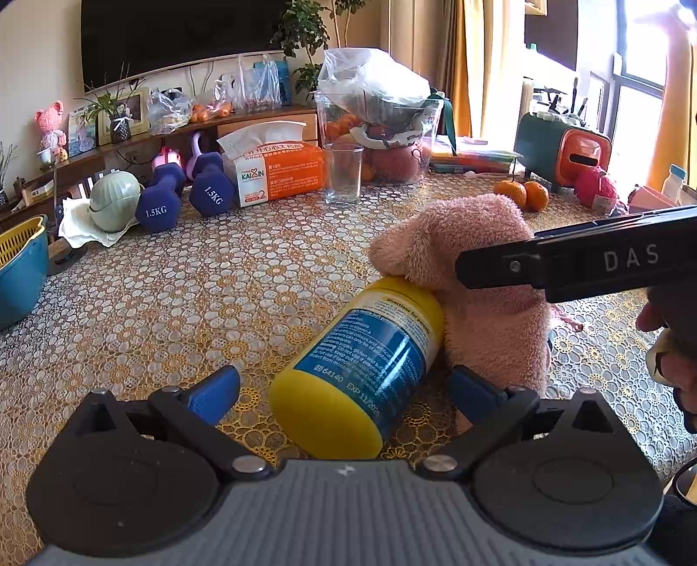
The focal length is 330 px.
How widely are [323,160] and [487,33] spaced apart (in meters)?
1.538

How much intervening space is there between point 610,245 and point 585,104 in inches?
29.29

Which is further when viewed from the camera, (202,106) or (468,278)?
(202,106)

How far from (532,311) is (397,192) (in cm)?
36.7

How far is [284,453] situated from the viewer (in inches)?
6.56

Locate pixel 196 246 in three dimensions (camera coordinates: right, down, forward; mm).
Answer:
(-175, -52, 355)

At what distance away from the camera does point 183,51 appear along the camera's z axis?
4.004 ft

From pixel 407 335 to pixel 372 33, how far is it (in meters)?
1.914

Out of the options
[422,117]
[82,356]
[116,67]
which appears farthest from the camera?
[116,67]

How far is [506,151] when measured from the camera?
583 millimetres

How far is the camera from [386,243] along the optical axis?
195 millimetres

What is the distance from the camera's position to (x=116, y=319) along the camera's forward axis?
0.826 ft

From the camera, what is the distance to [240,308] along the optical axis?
0.268 m

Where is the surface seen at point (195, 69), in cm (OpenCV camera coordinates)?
(-83.0, -123.2, 136.3)

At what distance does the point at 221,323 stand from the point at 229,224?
0.191 m

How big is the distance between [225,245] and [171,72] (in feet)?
5.606

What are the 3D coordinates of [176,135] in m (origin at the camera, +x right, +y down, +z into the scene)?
(-0.868, -0.800, 1.381)

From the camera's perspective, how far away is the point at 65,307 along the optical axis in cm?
26.1

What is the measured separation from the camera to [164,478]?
4.8 centimetres

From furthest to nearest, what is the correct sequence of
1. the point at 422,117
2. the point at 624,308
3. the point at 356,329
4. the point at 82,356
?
the point at 422,117
the point at 624,308
the point at 82,356
the point at 356,329

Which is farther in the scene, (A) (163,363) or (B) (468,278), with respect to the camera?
(A) (163,363)

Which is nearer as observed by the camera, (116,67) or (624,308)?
(624,308)

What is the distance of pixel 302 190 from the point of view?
46.3 centimetres
